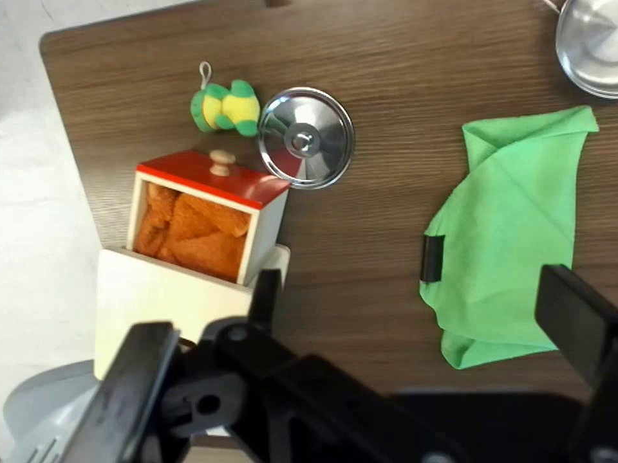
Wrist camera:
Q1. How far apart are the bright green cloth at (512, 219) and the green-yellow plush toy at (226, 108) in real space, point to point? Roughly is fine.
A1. about 0.28 metres

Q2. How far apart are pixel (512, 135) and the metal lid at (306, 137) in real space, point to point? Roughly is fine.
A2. about 0.19 metres

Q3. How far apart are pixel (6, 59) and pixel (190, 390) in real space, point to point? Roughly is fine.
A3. about 1.64 metres

